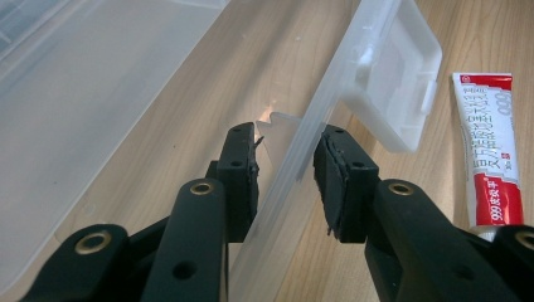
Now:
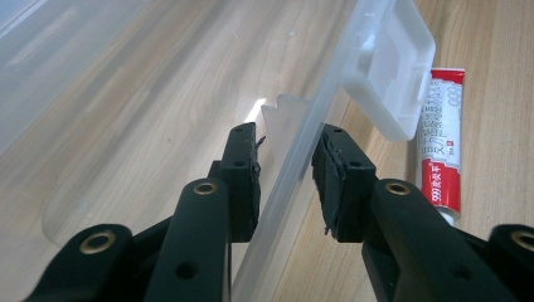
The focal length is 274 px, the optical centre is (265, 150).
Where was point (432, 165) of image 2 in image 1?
[488, 180]
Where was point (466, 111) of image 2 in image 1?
[516, 119]
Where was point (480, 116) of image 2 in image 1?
[532, 124]
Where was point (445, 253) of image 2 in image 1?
on the gripper
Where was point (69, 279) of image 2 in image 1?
on the gripper
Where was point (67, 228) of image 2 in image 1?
hidden
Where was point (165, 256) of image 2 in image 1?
on the gripper
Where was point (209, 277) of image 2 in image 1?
on the gripper
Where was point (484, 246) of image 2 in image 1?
on the gripper
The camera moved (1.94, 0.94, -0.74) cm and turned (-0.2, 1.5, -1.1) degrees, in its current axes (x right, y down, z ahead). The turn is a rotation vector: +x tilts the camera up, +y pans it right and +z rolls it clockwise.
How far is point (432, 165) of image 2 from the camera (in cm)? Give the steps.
In image 1: (488, 180)
Lens distortion: small
Without the rotation = (488, 180) rotated by (0.2, -1.5, 1.1) degrees = (476, 183)
Shift in x = 476 - 432 = 44 px
Pixels from centre = 476 - 265 = 211 px
Depth = (focal length * move right - pixels from centre * move ahead) / shift = (274 * 1.94 - 211 * (-0.74)) / 44 = (531.56 - (-156.14)) / 44 = 687.7 / 44 = 15.6 cm
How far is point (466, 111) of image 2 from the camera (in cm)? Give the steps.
In image 1: (516, 119)
Lens distortion: small
Without the rotation = (516, 119) rotated by (0.2, -1.5, 1.1) degrees = (504, 123)
Shift in x = 504 - 466 = 38 px
Pixels from centre = 504 - 265 = 239 px
Depth = (focal length * move right - pixels from centre * move ahead) / shift = (274 * 1.94 - 239 * (-0.74)) / 38 = (531.56 - (-176.86)) / 38 = 708.42 / 38 = 18.6 cm
